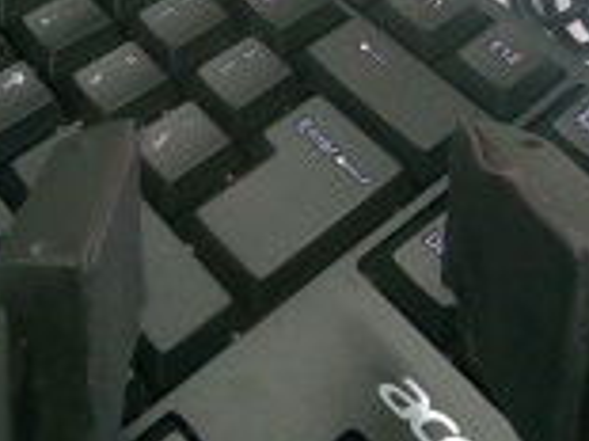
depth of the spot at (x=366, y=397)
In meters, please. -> around 0.128 m
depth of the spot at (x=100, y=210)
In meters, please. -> around 0.080 m
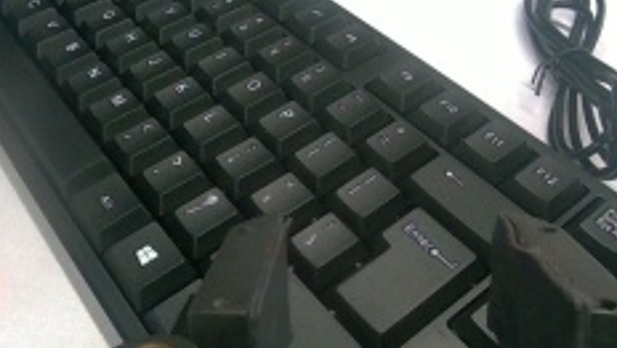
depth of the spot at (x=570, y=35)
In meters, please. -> around 0.233 m
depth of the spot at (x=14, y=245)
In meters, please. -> around 0.181 m
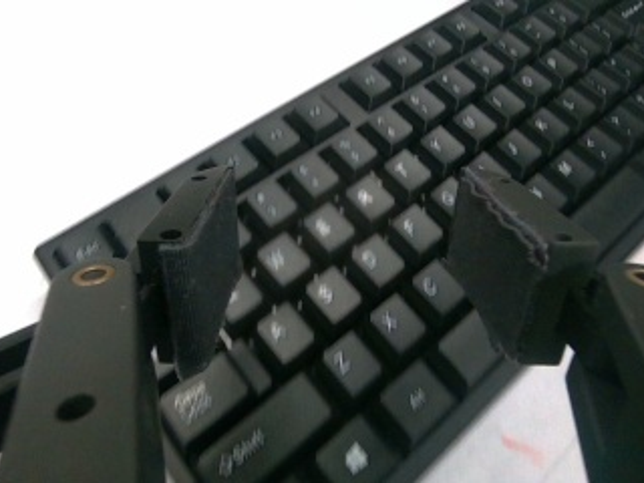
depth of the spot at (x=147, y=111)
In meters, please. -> around 0.189 m
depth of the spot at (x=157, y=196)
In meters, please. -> around 0.151 m
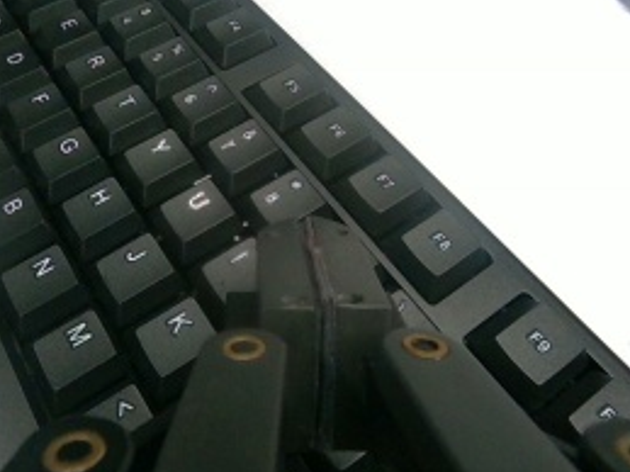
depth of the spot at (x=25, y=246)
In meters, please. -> around 0.114 m
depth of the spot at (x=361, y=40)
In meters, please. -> around 0.184 m
